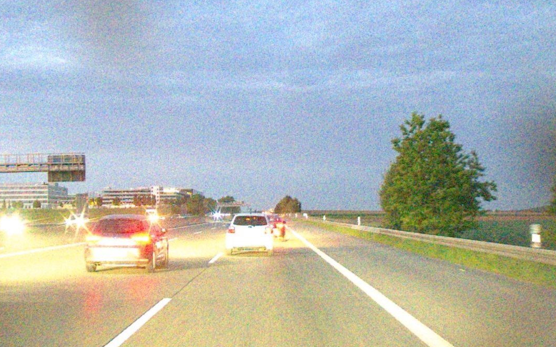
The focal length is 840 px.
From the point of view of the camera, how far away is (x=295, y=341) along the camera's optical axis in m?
10.2

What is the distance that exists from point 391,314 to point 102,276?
9452 mm

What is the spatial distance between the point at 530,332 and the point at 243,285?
827 centimetres

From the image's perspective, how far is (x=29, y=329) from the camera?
11080mm

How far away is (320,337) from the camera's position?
34.9ft

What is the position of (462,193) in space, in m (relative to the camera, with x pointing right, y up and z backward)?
(11.30, -1.14, -51.47)

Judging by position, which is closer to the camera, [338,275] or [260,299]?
[260,299]

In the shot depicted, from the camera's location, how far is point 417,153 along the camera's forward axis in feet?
177

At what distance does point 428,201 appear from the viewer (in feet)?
175

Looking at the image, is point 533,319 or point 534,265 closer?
point 533,319

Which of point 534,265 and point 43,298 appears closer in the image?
point 43,298

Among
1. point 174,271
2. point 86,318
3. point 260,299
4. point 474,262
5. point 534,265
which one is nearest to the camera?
point 86,318

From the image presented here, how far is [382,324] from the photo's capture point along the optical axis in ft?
38.1

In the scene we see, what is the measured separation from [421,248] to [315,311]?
834 inches

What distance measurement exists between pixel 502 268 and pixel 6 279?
12558 mm

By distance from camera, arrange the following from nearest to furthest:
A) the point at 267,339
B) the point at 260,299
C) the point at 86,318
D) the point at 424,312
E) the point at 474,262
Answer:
the point at 267,339
the point at 86,318
the point at 424,312
the point at 260,299
the point at 474,262

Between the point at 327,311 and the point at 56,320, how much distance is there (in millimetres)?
4192

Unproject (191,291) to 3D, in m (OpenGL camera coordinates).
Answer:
(-1.70, -2.22, -16.56)

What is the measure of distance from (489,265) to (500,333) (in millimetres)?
13125

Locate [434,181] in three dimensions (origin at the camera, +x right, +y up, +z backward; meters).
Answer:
(9.80, -0.48, -52.85)

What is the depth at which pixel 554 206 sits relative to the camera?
27771mm

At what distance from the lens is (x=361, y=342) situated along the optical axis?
10216 mm

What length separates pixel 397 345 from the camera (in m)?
9.93
